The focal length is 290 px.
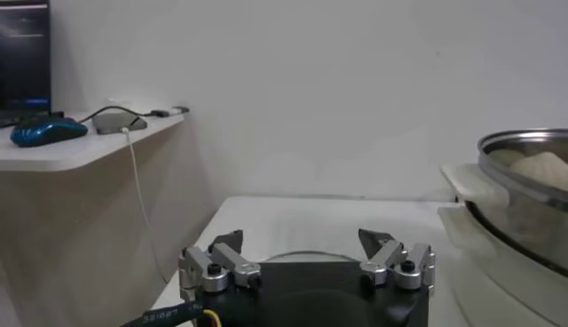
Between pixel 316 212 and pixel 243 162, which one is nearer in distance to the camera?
pixel 316 212

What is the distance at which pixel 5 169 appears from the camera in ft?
1.272

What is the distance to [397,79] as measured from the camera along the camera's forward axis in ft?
2.015

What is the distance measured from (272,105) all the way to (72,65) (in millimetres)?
502

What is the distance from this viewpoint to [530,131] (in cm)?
40.7

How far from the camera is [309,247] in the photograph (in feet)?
1.748

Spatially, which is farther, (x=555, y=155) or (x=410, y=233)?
(x=410, y=233)

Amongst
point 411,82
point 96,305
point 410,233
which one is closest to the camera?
point 410,233

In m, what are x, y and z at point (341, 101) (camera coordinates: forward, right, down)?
(0.645, 0.126, -0.146)

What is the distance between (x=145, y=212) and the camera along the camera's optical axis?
808 mm

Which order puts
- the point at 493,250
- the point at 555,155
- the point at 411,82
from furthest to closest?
1. the point at 411,82
2. the point at 555,155
3. the point at 493,250

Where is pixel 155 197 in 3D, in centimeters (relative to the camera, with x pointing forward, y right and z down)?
(79.1, -34.8, 7.9)

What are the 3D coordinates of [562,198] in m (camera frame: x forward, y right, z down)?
(0.240, 0.230, 0.025)

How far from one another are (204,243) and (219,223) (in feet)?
0.239

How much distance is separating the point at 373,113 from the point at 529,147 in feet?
0.969

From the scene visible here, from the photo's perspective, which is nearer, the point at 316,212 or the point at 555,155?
the point at 555,155

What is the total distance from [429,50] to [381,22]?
4.41 inches

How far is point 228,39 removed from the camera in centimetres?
63.7

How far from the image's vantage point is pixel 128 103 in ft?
2.357

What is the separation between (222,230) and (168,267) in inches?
14.88

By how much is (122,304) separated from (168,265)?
0.241 m

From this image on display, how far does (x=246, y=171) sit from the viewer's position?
2.401ft

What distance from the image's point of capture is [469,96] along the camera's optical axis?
1.986 ft
